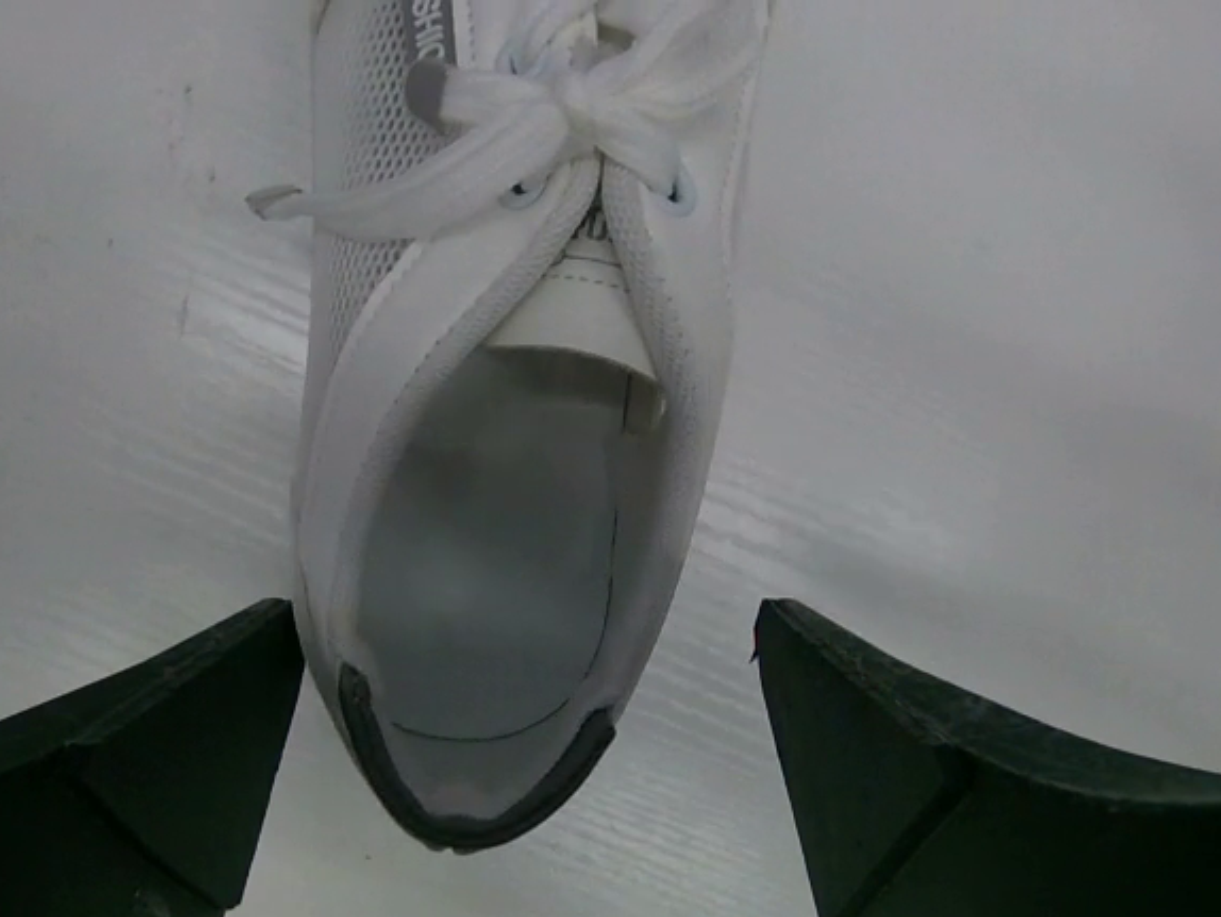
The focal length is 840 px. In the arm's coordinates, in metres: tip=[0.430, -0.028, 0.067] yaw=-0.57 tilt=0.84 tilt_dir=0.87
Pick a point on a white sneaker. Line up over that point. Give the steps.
White sneaker: at (458, 505)
Where the gripper would land: (509, 583)
Error right in the image ≈ -0.011 m
Error up in the image ≈ 0.018 m
Image right, in the arm's axes = (cos(yaw), sin(yaw)) = (cos(-0.57), sin(-0.57)) = (0.842, -0.540)
Image up, in the arm's axes = (-sin(yaw), cos(yaw)) = (0.540, 0.842)
Move = error right * image right + error up * image up = -0.011 * (0.842, -0.540) + 0.018 * (0.540, 0.842) = (0.000, 0.021) m
New position = tip + move = (0.430, -0.028) + (0.000, 0.021) = (0.430, -0.007) m
Distance to move = sqrt(0.000^2 + 0.021^2) = 0.021 m
Already lined up (within 0.02 m)? 0.021 >= 0.02, so no
